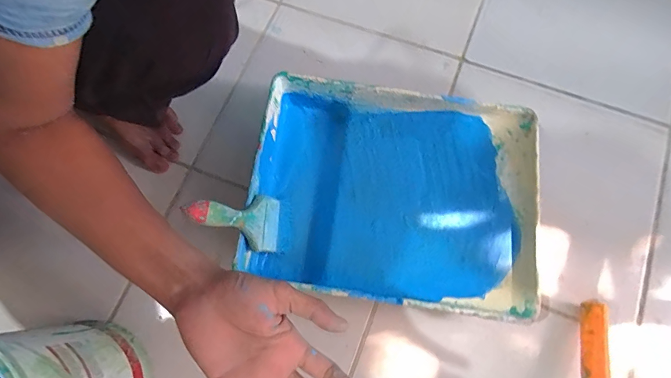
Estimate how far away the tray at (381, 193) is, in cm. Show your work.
Opposite edges: (252, 170), (539, 213)
Real size across the line of sight ≈ 38.0 cm
Size in the image = √((539 - 252)² + (213 - 170)²) = 290 px
Focal length ≈ 370 px
Depth = focal length · real size / size in the image = 370 · 38.0 / 290 = 48.5 cm
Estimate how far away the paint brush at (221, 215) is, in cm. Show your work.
Opposite edges: (181, 210), (279, 217)
Real size across the line of sight ≈ 10.8 cm
Size in the image = √((279 - 181)² + (217 - 210)²) = 98 px
Depth = focal length · real size / size in the image = 370 · 10.8 / 98 = 40.8 cm
